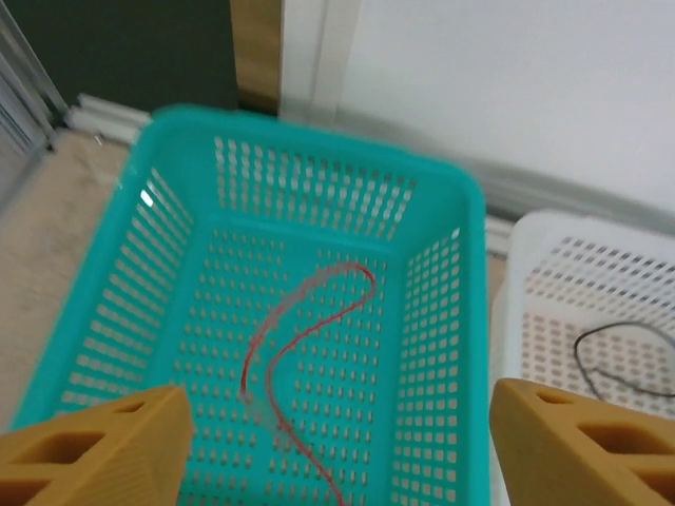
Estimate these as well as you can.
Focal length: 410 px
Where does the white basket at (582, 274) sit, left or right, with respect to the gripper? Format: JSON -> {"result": "right"}
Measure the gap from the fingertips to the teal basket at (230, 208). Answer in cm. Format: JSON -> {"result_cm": 30.8}
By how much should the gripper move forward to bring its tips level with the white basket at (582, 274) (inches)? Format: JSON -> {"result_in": 9.6}
